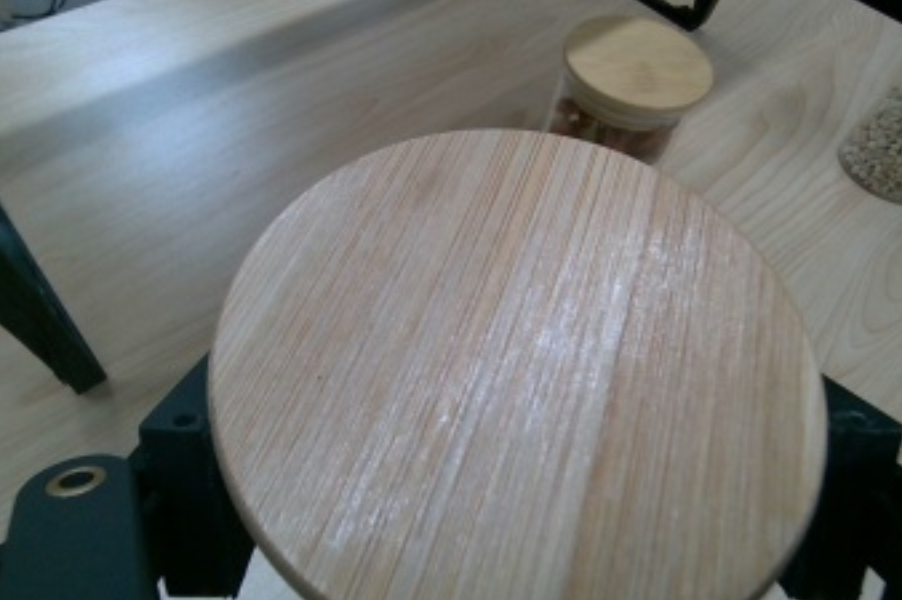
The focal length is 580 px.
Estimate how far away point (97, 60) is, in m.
0.455
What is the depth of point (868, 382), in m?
0.350
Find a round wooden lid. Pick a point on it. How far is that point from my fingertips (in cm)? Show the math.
Where the fingertips would meet: at (481, 356), depth ≈ 11.4 cm
Round wooden lid: at (521, 385), depth ≈ 7.2 cm
Forward = object depth - fingertip depth = 7.2 - 11.4 = -4.2 cm
Right of the fingertips ≈ 0.1 cm
Down from the fingertips ≈ 0.1 cm
Straight-line distance = √(forward² + right² + down²) = √((-4.2)² + 0.1² + 0.1²) = 4.2 cm
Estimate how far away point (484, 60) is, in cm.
49.1
